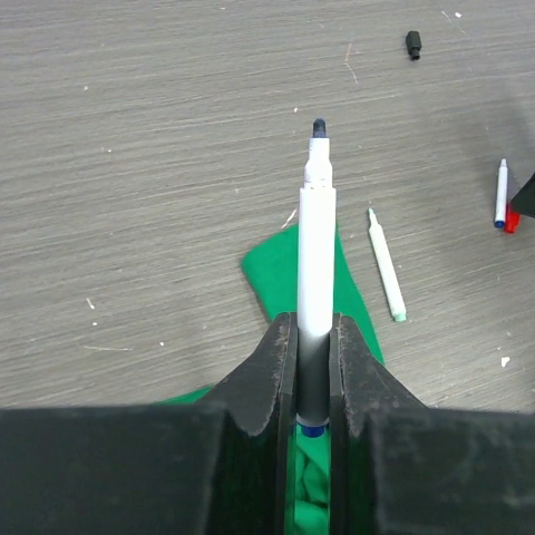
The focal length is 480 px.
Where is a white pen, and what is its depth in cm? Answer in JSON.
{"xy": [377, 236], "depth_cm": 45.5}
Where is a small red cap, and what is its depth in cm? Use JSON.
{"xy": [512, 214], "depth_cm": 49.1}
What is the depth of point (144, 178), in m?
0.435
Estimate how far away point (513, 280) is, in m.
0.476
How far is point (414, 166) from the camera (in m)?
0.496
